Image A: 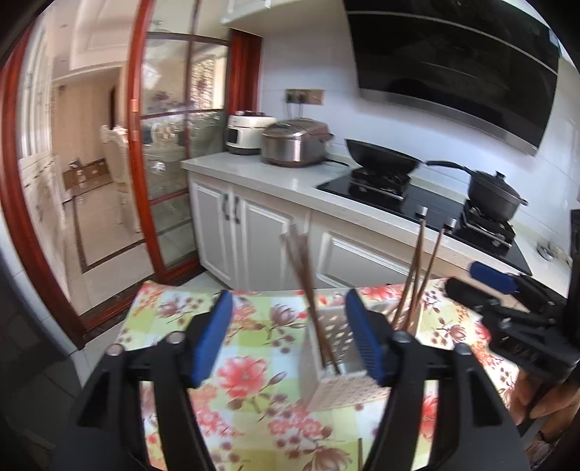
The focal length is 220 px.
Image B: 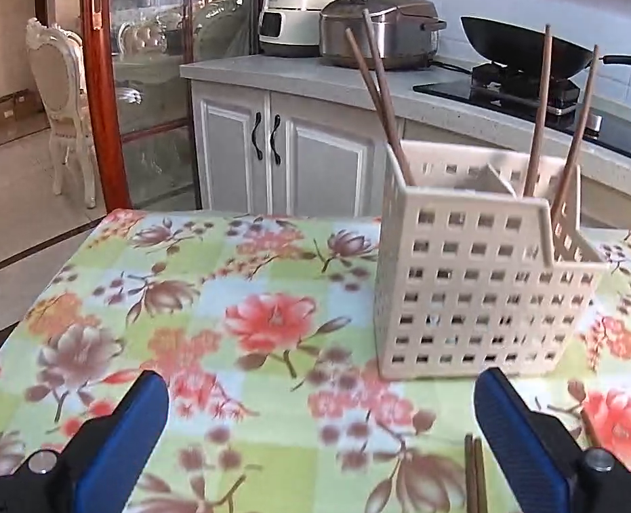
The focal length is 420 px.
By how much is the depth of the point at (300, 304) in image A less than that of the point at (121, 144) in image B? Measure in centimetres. 84.8 cm
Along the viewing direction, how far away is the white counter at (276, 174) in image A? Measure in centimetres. 85.7 cm
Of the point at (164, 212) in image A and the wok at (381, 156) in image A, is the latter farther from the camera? no
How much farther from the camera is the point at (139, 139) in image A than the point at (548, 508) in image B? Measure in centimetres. 81.4 cm
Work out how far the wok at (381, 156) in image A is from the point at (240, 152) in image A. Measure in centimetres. 78.1 cm
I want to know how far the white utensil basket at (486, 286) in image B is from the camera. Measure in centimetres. 23.6 cm
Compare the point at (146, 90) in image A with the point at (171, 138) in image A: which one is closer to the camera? the point at (146, 90) in image A
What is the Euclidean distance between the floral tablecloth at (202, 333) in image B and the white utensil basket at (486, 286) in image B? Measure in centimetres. 21.7 cm
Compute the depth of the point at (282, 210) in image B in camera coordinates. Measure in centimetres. 110.8 cm
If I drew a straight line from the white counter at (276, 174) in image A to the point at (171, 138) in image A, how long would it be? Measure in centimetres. 74.8 cm
